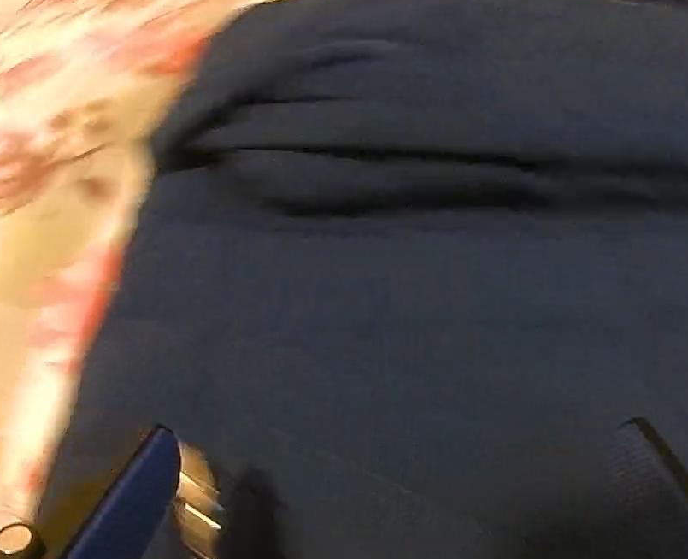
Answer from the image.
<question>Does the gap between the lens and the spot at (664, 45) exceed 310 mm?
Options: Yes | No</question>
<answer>No</answer>
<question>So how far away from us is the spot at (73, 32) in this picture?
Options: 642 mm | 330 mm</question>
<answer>330 mm</answer>
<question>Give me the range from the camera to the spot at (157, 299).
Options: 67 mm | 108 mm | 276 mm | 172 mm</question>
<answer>172 mm</answer>
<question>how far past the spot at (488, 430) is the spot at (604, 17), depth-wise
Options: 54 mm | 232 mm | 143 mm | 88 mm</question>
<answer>88 mm</answer>
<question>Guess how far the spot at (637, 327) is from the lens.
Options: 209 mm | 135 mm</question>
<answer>135 mm</answer>
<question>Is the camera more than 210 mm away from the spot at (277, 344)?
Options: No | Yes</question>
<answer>No</answer>
